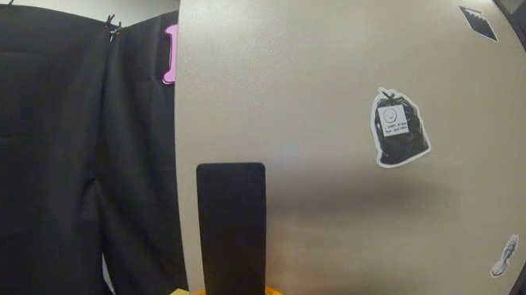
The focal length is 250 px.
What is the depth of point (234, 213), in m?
0.111
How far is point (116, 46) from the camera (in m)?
1.008
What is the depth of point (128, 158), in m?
0.977
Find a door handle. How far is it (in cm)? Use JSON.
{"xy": [231, 248], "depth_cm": 11.2}
